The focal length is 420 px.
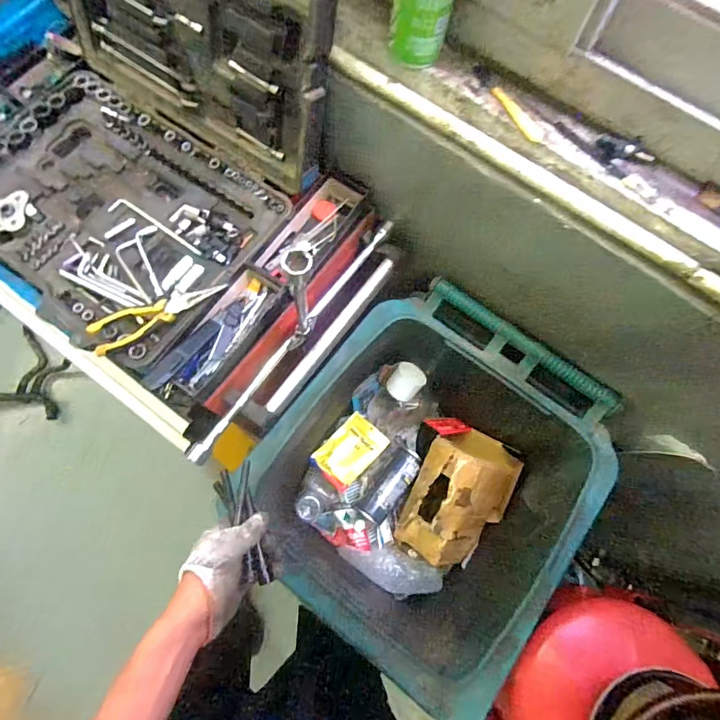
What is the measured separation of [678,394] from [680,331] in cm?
12.8

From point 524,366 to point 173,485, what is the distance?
1.55 metres

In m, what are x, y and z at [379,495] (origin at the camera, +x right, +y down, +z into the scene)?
(0.038, 0.266, 0.826)

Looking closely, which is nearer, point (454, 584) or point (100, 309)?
point (100, 309)

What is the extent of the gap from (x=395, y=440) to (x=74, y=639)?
1391mm

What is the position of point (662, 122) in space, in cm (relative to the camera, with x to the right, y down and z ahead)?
(31.9, -25.0, 44.1)

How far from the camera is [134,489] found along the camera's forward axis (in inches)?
64.67

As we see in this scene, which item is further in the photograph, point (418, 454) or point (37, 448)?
point (37, 448)

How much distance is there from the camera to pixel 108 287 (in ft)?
2.07

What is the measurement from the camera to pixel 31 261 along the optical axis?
632 mm

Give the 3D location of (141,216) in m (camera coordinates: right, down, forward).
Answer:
(-0.344, -0.225, 0.660)

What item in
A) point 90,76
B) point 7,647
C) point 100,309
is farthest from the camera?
point 7,647

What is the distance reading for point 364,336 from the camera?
708 mm

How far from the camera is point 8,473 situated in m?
1.48

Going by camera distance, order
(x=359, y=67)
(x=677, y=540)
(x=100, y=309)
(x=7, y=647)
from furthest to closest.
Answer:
1. (x=7, y=647)
2. (x=677, y=540)
3. (x=100, y=309)
4. (x=359, y=67)

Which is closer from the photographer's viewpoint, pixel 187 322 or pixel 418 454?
pixel 187 322

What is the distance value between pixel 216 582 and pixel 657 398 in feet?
3.02

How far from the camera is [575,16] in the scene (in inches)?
16.62

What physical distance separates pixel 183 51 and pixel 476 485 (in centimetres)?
85.7

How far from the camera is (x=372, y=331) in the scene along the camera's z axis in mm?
711

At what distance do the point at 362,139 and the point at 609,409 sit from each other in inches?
22.69

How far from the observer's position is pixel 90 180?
0.70 metres

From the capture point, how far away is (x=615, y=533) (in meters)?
0.98
